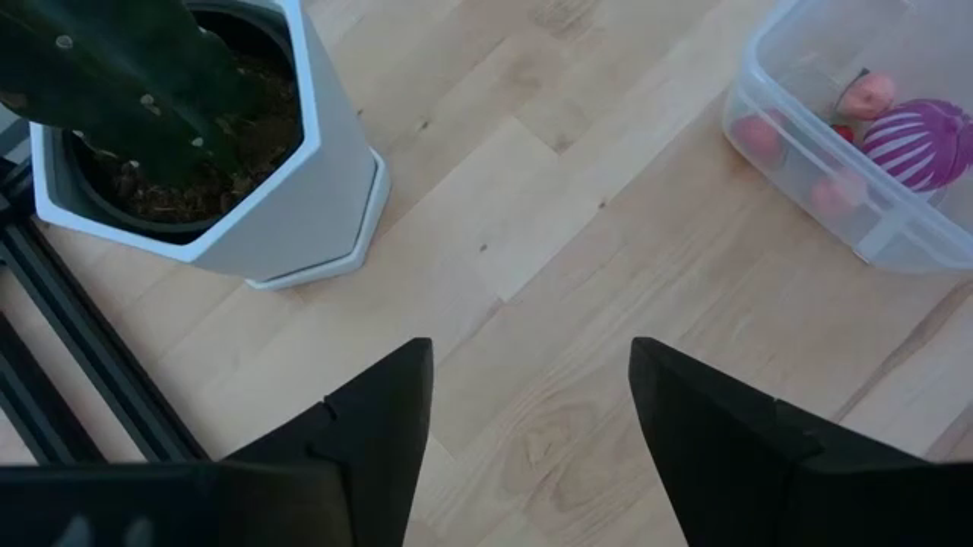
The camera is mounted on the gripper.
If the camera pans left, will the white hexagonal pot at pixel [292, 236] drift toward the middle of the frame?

yes

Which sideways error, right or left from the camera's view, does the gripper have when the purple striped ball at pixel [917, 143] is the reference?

left

